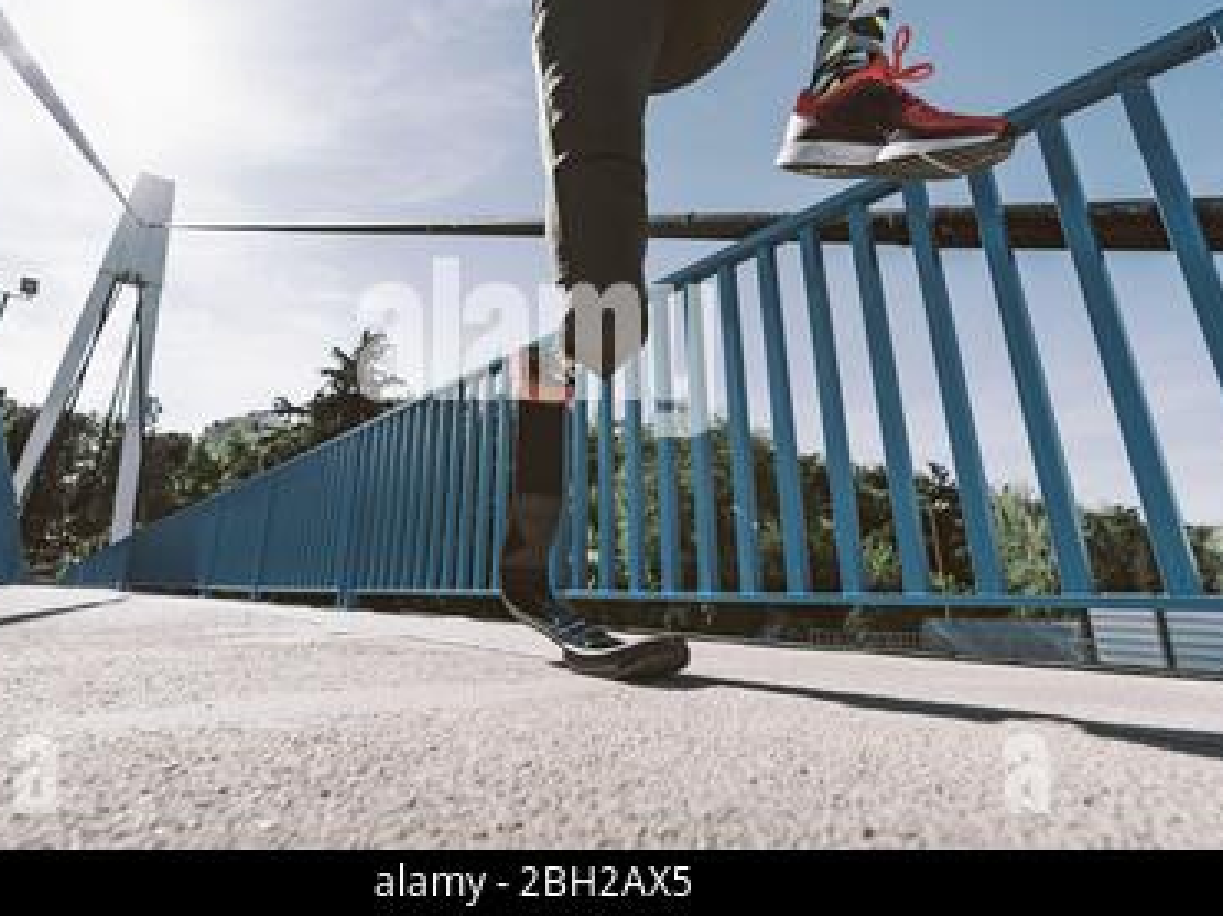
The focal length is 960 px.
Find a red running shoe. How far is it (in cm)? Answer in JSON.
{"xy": [890, 130], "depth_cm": 128.0}
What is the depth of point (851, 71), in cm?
131.3
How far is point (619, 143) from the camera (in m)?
1.329
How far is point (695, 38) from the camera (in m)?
1.477
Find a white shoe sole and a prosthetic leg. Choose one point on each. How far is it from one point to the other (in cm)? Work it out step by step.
White shoe sole: pixel (890, 157), depth ≈ 126.5 cm
Prosthetic leg: pixel (543, 537), depth ≈ 135.2 cm
Offset across the image ≈ 69.1 cm
Depth offset = 135.2 − 126.5 = 8.7 cm
Total distance = √(offset across the image² + depth offset²) = √(69.1² + 8.7²) = 69.6 cm
